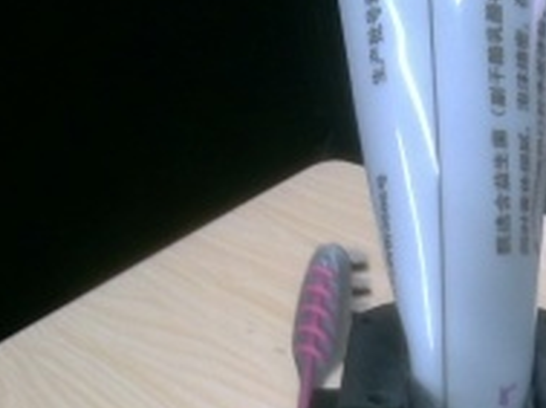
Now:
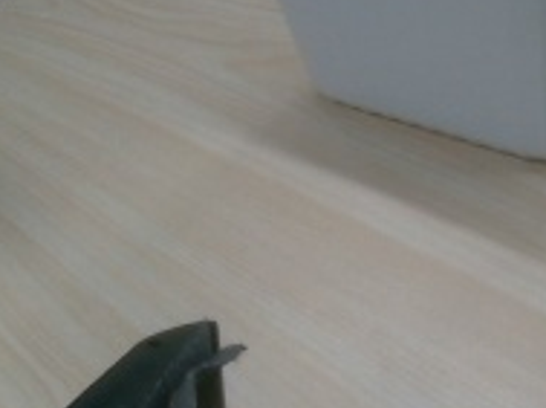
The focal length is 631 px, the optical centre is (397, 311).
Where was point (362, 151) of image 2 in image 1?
out of view
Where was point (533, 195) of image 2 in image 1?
out of view
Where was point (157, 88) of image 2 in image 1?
out of view
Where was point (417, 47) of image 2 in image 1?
out of view
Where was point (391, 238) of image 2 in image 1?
out of view
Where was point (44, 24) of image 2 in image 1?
out of view
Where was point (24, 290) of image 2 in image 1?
out of view
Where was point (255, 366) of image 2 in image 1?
out of view
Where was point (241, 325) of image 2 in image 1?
out of view
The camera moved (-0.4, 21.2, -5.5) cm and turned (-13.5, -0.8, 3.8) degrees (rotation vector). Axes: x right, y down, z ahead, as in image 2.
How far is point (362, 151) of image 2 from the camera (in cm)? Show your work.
Match in image 1: out of view, so can't triangulate
Depth by eye ~ 25.9 cm
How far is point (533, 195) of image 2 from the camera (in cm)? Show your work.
Match in image 1: out of view, so can't triangulate
Depth by eye ~ 22.2 cm
